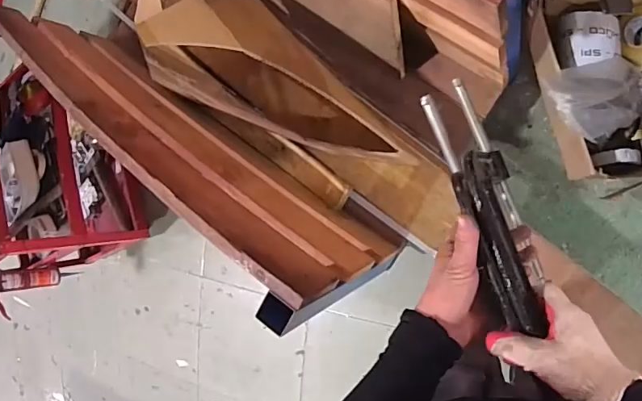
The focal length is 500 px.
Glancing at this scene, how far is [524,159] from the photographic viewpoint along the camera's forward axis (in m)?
1.259

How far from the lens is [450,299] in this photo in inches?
17.67

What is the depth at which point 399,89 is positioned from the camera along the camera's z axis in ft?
3.812

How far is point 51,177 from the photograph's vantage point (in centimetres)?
138.5

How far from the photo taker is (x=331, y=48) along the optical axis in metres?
1.215

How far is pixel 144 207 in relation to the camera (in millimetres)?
1656

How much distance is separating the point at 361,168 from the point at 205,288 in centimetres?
77.9

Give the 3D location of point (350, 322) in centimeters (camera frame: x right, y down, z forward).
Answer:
(8.0, 36.0, 145.2)

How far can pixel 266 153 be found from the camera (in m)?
1.297

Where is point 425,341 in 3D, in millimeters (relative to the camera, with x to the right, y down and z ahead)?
(92, 129, 436)

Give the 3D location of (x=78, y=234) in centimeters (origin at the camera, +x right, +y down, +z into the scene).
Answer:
(-75.3, 9.1, 138.9)

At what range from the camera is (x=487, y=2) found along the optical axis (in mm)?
586

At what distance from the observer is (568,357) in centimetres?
40.0
